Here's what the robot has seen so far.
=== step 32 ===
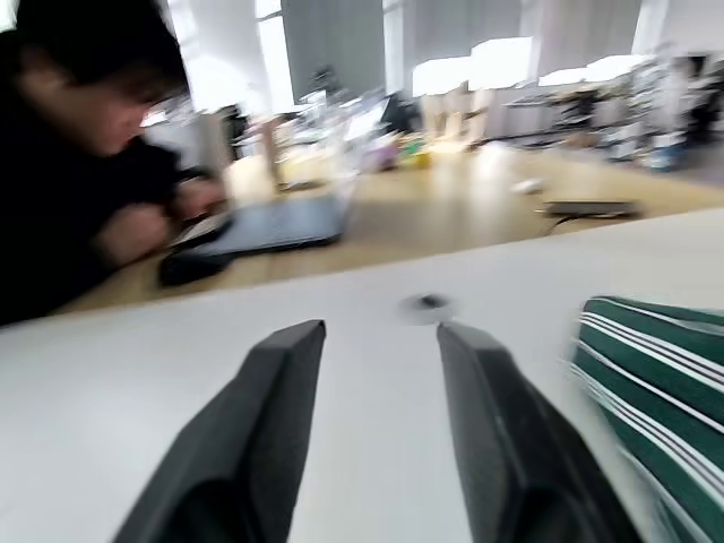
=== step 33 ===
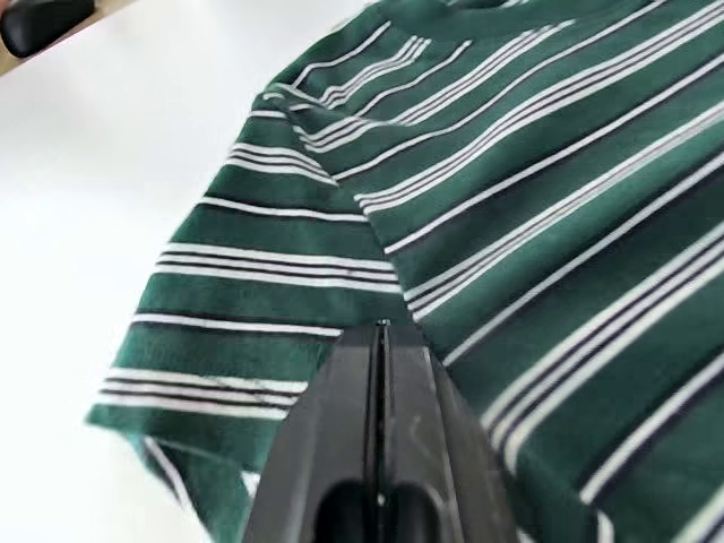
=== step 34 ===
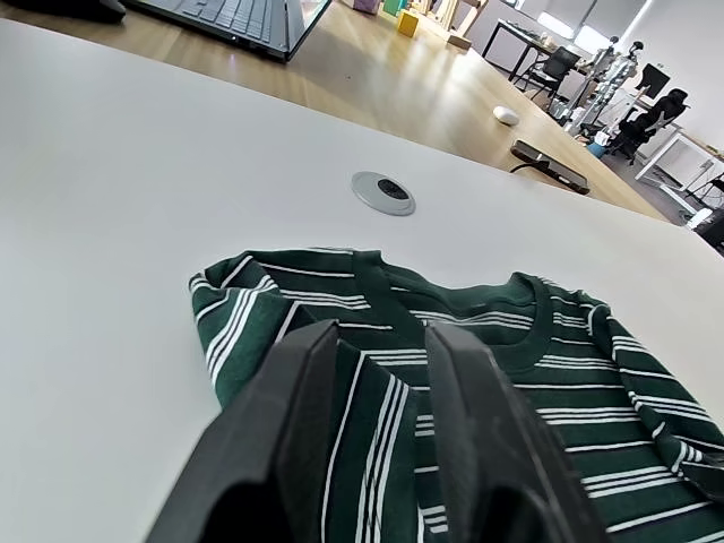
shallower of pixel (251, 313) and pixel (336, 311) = pixel (251, 313)
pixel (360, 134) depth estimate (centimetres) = 36.0
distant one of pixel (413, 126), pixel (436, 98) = pixel (436, 98)
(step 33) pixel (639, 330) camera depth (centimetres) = 7.3
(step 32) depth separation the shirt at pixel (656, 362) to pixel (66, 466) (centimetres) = 5.4
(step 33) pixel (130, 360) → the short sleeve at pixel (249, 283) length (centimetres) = 3.4
